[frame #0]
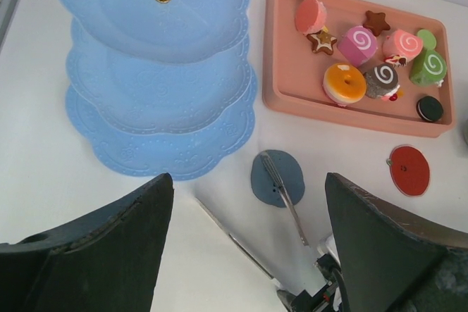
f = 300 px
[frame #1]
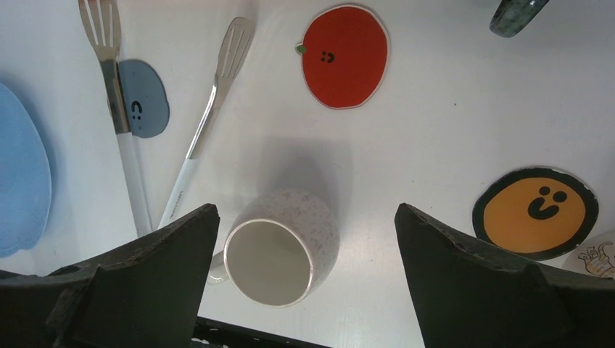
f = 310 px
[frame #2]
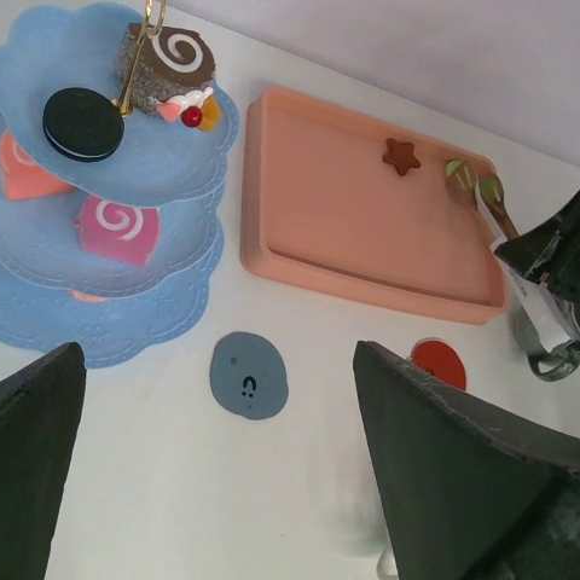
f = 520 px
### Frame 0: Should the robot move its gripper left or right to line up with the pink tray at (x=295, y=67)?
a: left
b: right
b

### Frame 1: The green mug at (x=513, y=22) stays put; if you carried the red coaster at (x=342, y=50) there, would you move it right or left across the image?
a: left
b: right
b

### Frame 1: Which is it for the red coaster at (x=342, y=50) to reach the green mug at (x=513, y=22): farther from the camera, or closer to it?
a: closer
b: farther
a

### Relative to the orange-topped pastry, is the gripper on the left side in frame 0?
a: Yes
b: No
a

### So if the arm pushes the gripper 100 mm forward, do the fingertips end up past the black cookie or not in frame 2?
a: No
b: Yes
a

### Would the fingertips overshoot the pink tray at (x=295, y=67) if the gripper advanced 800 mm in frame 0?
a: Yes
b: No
a

